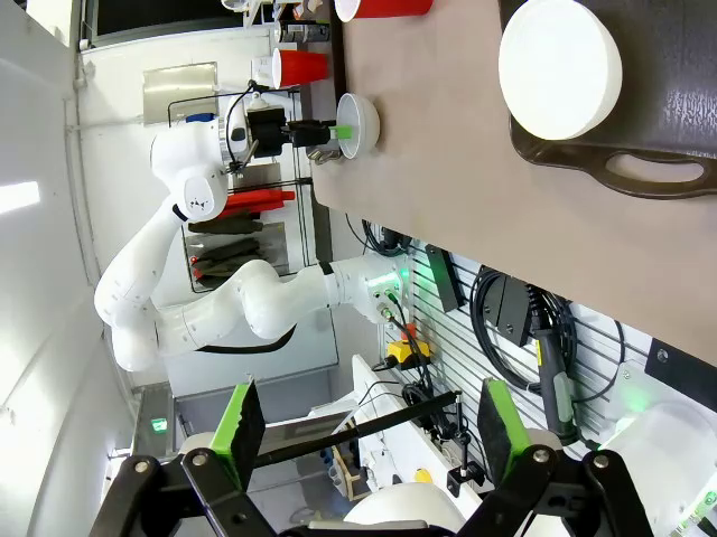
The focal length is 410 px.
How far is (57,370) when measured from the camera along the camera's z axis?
2464 mm

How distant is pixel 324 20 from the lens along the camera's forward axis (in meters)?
0.78

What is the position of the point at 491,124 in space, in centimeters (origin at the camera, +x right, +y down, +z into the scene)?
(13.8, -16.6, 40.6)

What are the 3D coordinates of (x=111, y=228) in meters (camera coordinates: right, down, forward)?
(-2.718, -0.526, 3.768)

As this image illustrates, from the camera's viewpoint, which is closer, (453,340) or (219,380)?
(453,340)

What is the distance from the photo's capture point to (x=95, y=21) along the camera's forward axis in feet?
9.94

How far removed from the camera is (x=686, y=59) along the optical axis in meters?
0.18

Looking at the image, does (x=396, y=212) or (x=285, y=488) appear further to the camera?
(x=285, y=488)

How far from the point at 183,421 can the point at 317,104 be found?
4.43 metres

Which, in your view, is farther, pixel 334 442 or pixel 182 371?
pixel 182 371

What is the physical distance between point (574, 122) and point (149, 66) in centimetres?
453.3

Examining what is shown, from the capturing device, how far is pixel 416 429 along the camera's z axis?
0.97 meters

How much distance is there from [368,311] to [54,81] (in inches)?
148.44

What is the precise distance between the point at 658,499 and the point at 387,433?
917 millimetres

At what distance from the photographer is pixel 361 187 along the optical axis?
79.0 centimetres

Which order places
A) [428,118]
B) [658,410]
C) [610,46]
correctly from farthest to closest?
[428,118], [658,410], [610,46]

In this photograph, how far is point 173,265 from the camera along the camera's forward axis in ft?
13.72

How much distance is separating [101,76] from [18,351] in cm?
297.2

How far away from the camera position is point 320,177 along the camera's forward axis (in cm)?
105.2

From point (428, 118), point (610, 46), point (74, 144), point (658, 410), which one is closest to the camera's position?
point (610, 46)

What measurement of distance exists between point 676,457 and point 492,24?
1.622 ft

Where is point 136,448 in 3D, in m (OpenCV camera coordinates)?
(-2.363, 1.766, 3.492)

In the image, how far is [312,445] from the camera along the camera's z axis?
62.8 cm
